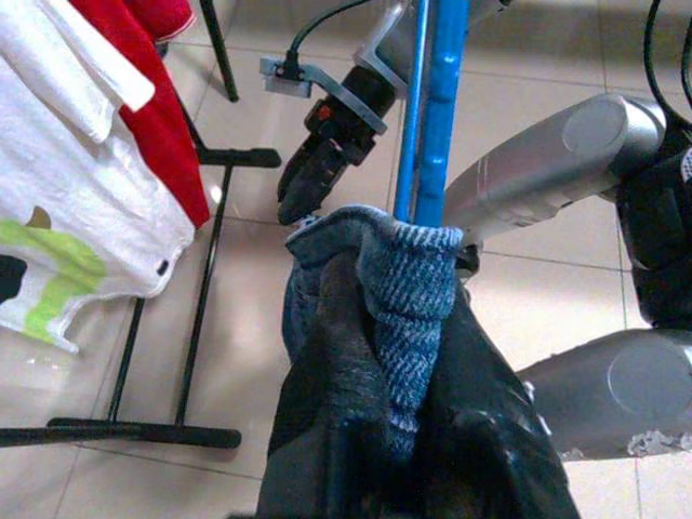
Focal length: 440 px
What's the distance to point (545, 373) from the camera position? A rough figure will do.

~40 centimetres

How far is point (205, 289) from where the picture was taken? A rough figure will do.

~99 centimetres

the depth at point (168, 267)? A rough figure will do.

~81 centimetres

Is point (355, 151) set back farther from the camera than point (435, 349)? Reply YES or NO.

YES

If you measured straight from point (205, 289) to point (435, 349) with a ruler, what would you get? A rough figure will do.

~99 centimetres

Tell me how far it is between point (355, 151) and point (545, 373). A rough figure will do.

~27 centimetres

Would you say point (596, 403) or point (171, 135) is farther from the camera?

point (171, 135)

